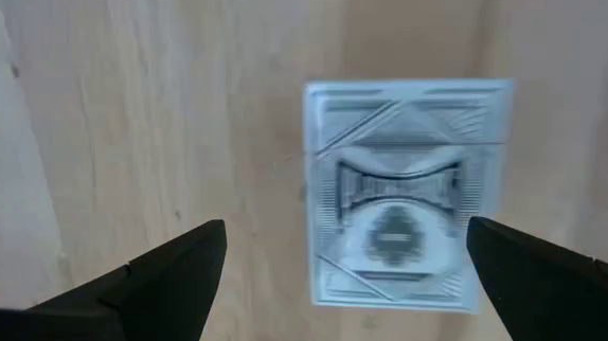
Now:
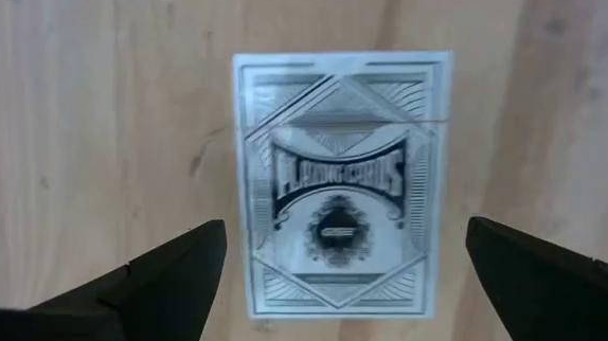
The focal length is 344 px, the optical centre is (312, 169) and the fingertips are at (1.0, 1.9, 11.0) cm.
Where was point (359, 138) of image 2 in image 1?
[418, 157]
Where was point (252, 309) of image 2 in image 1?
[315, 298]
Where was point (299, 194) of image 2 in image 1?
[360, 204]
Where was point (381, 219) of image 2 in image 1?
[434, 228]
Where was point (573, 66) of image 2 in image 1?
out of view
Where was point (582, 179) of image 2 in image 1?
out of view
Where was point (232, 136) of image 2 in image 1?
[302, 154]
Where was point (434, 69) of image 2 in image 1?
[494, 96]
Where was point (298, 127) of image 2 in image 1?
[362, 147]
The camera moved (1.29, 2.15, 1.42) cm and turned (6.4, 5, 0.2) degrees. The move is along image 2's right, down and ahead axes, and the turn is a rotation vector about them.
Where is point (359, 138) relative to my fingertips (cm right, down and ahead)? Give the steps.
Same point in image 1: (418, 157)
Lens distortion: small
Without the rotation = (418, 157) rotated by (-6.4, -5, -0.2) degrees = (386, 195)
Disparity in y = 195 - 138 = 57 px
Pixels from centre = 195 - 169 = 26 px
Depth = (focal length * move down - pixels from centre * move ahead) / disparity = (344 * 2.15 - 26 * 1.42) / 57 = (739.6 - 36.92) / 57 = 702.68 / 57 = 12.3 cm
Right of the camera = (x - centre x) * depth / focal length = (359 - 312) * 12.3 / 344 = 1.7 cm
Down from the camera = (y - centre y) * depth / focal length = (138 - 169) * 12.3 / 344 = -1.1 cm
Offset = (right, down, depth) - fingertips = (1.7, -1.1, 12.3) - (1.0, 1.9, 11.0) = (0.7, -3.0, 1.3) cm
Would the fingertips close on that exact spot? no
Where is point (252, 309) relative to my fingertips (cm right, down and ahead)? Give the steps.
Same point in image 1: (315, 298)
Lens distortion: small
Without the rotation = (315, 298) rotated by (-6.4, -5, -0.2) degrees = (285, 344)
Disparity in y = 344 - 309 = 35 px
Pixels from centre = 344 - 169 = 175 px
Depth = (focal length * move down - pixels from centre * move ahead) / disparity = (344 * 2.15 - 175 * 1.42) / 35 = (739.6 - 248.5) / 35 = 491.1 / 35 = 14.0 cm
Right of the camera = (x - centre x) * depth / focal length = (252 - 312) * 14.0 / 344 = -2.4 cm
Down from the camera = (y - centre y) * depth / focal length = (309 - 169) * 14.0 / 344 = 5.7 cm
Offset = (right, down, depth) - fingertips = (-2.4, 5.7, 14.0) - (1.0, 1.9, 11.0) = (-3.4, 3.8, 3.0) cm
Would the fingertips close on that exact spot? no
